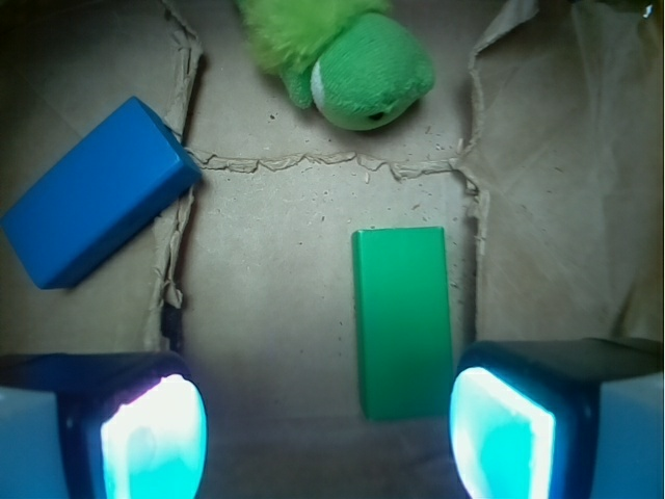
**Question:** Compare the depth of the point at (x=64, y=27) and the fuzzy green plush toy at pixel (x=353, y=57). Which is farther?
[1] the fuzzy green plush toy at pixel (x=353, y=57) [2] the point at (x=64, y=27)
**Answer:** 2

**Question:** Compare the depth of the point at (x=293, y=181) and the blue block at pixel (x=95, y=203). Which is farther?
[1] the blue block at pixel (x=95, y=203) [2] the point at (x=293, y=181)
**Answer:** 2

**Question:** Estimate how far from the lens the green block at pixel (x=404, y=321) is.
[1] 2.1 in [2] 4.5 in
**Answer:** 2

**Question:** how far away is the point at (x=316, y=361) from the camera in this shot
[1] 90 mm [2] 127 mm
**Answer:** 2

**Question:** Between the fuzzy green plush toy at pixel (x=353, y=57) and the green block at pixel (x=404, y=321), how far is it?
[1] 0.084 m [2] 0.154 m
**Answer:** 1

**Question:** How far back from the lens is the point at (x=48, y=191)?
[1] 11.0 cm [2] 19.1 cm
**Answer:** 1

